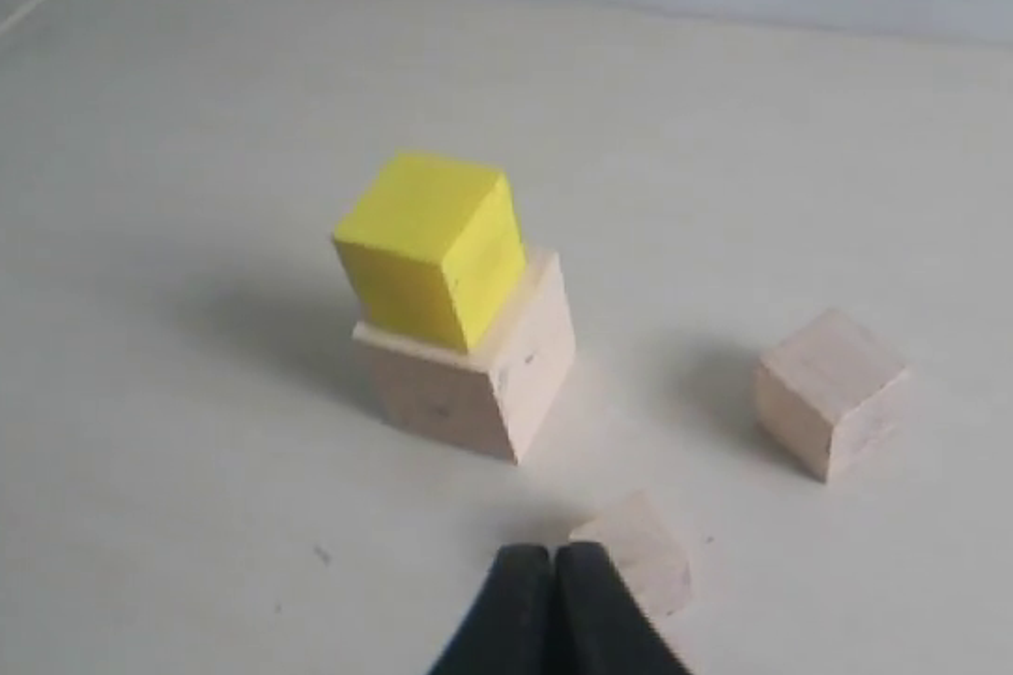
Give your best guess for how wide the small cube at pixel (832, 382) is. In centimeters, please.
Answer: Approximately 6.8 centimeters
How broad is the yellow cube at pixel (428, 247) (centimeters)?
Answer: Approximately 9.1 centimeters
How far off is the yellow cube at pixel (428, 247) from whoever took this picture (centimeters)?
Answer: Approximately 39.9 centimeters
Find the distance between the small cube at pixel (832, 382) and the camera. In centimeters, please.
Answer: Approximately 42.6 centimeters
